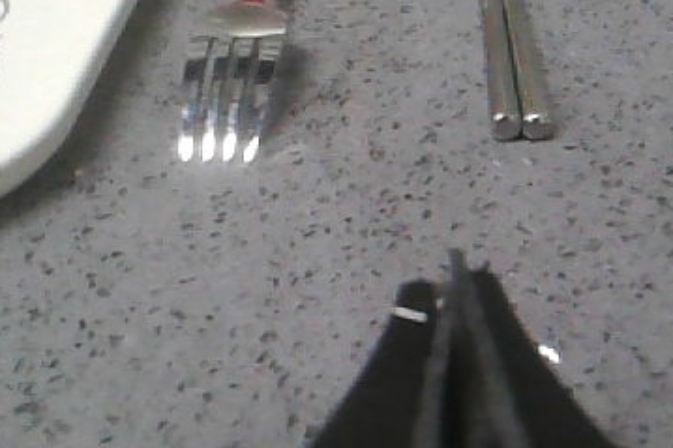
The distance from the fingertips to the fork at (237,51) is 0.13 m.
